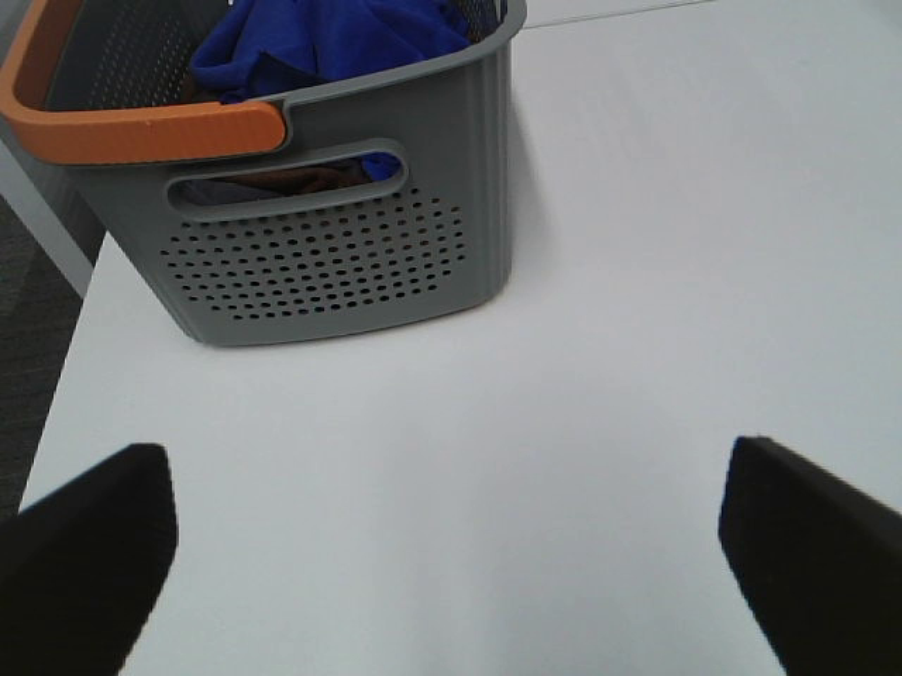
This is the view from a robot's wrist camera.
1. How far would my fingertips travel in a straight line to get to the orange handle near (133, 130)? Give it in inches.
10.3 in.
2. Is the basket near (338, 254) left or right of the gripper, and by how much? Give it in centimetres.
Left 5.8 cm.
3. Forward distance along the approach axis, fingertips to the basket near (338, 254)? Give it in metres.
0.280 m.
